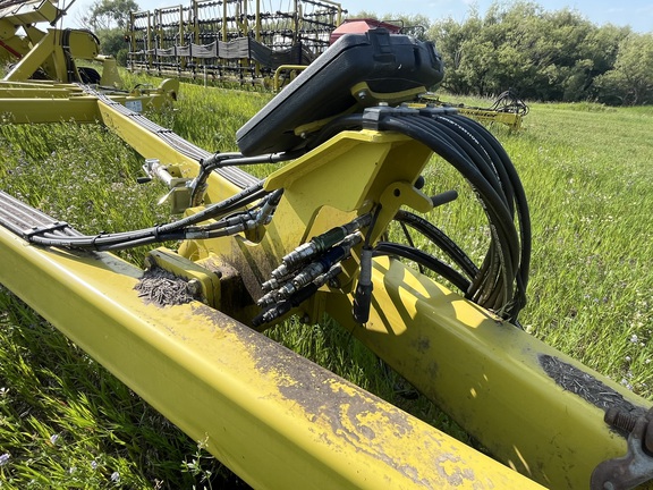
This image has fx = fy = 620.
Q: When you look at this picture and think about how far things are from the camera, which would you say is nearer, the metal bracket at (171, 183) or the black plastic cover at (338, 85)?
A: The black plastic cover
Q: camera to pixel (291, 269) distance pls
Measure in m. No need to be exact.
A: 1.24 metres
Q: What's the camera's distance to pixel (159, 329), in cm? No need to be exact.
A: 117 centimetres
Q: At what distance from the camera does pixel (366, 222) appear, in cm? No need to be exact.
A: 126 centimetres
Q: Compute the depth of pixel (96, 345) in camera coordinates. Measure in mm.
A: 1291 millimetres
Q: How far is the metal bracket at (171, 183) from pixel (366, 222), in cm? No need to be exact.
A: 80 centimetres
